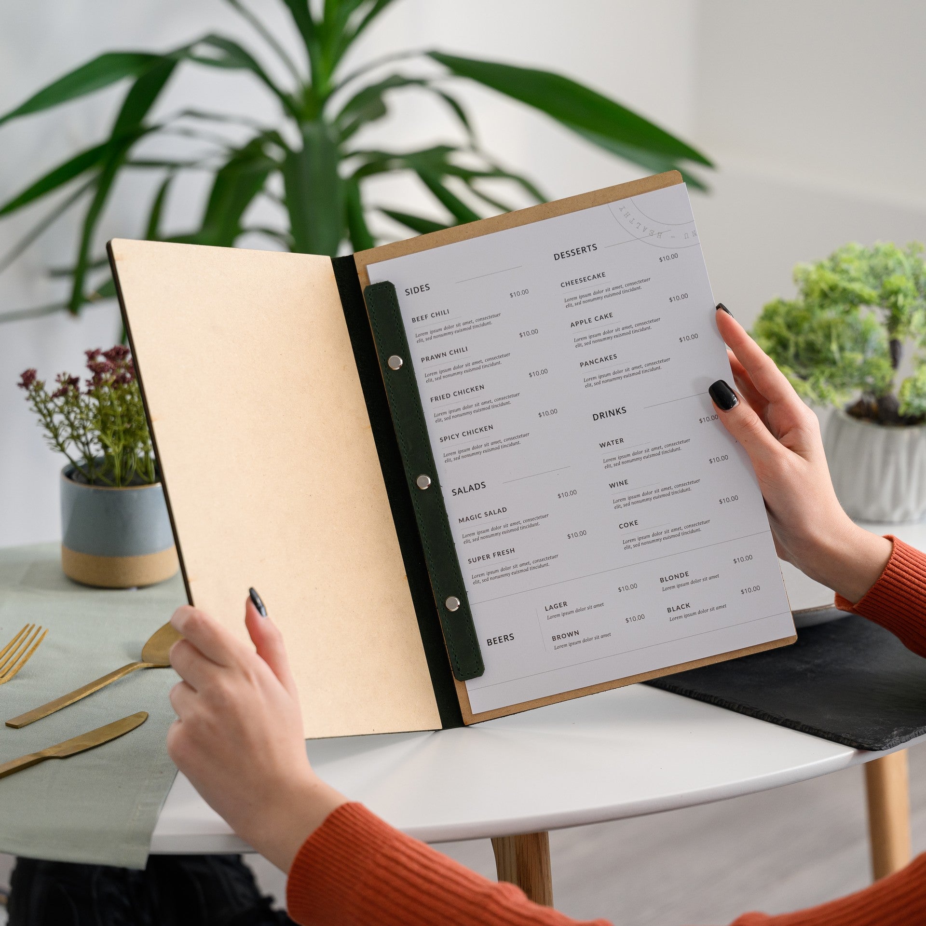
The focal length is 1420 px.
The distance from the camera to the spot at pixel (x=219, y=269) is 87.7 centimeters.
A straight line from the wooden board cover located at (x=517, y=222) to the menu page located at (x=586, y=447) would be 15.3 centimeters long.
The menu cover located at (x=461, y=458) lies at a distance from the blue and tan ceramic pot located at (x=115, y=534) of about 34.4 centimeters.
